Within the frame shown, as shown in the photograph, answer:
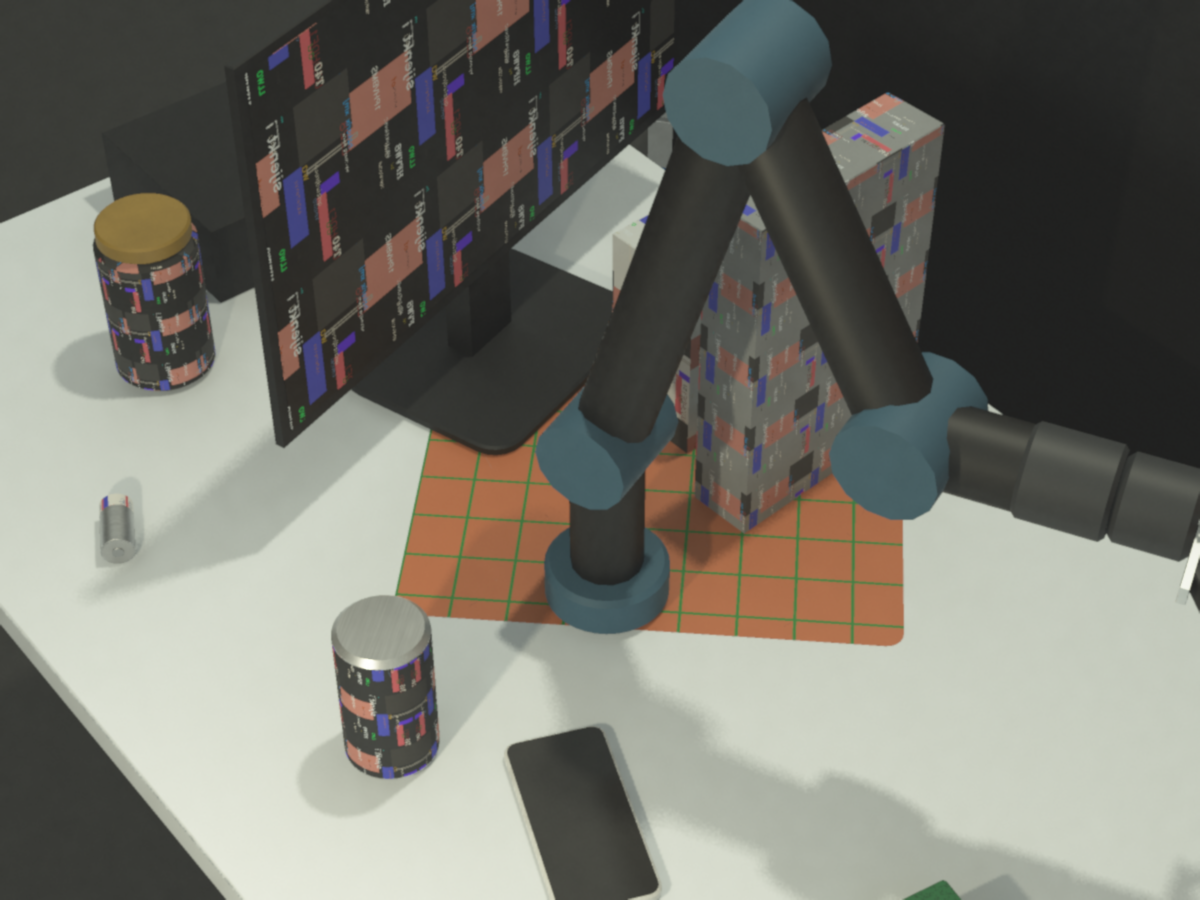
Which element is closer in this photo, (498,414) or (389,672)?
(389,672)

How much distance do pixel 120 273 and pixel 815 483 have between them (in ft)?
1.85

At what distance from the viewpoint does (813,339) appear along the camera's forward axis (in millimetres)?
1644

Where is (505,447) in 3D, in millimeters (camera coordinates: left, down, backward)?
(74, -2, -1780)

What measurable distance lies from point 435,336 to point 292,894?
1.823 feet

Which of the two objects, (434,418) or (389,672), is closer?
(389,672)

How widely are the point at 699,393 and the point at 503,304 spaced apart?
25.7cm

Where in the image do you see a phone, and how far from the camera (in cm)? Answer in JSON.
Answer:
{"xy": [581, 818], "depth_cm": 151.6}

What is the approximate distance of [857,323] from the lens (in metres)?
1.32

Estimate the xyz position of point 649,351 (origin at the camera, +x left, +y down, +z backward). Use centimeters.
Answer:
(-3.2, -6.4, -146.0)

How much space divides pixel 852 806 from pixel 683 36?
115.2 centimetres

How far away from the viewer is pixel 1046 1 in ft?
6.51

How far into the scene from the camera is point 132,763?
1.56m

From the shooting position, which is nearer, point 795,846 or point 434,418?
point 795,846

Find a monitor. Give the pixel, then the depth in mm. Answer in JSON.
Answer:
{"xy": [434, 200], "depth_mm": 1691}

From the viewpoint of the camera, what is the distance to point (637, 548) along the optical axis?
1625mm

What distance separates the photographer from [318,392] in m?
1.66

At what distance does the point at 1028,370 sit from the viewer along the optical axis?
7.319ft

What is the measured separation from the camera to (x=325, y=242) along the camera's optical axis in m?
1.59
